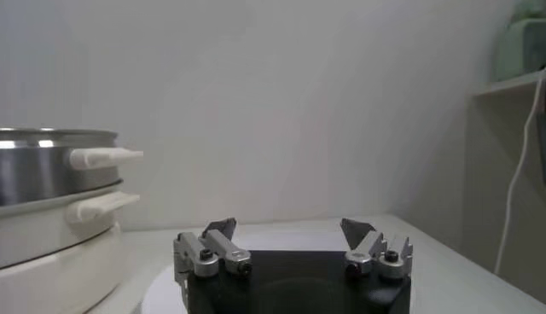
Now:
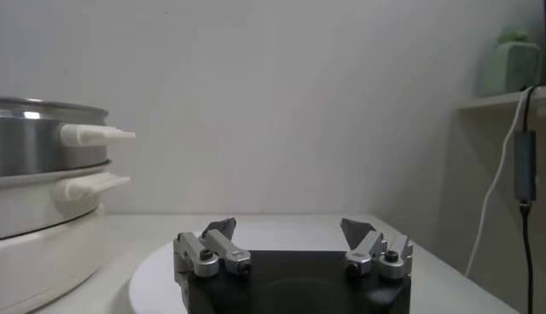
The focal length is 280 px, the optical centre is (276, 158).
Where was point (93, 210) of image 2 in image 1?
[108, 229]
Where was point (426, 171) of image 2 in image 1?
[445, 164]
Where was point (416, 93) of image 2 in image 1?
[427, 84]
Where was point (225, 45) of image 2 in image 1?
[228, 58]
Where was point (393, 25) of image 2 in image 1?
[395, 18]
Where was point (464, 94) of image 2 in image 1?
[479, 80]
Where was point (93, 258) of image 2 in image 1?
[111, 275]
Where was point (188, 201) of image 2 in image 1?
[205, 214]
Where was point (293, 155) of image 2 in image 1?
[305, 160]
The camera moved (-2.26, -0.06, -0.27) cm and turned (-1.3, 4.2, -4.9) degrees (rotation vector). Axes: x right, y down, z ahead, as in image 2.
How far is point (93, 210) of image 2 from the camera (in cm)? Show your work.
Match in image 1: (108, 229)
Lens distortion: small
Without the rotation = (108, 229) rotated by (1.3, -4.2, 4.9) degrees = (74, 209)
Parallax in x = 74 − 93 = -19 px
Pixels from centre = 74 − 276 = -202 px
Depth = (focal length × move right − pixels from centre × move ahead) / parallax = (280 × (-2.26) − (-202) × (-0.27)) / (-19) = (-632.8 − 54.54) / (-19) = -687.34 / (-19) = 36.2 cm
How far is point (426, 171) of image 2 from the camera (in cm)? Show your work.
Match in image 1: (445, 164)
Lens distortion: small
Without the rotation = (445, 164) rotated by (1.3, -4.2, 4.9) degrees = (417, 171)
Parallax in x = 417 − 426 = -9 px, too small to triangulate
Depth by eye ≈ 70.8 cm
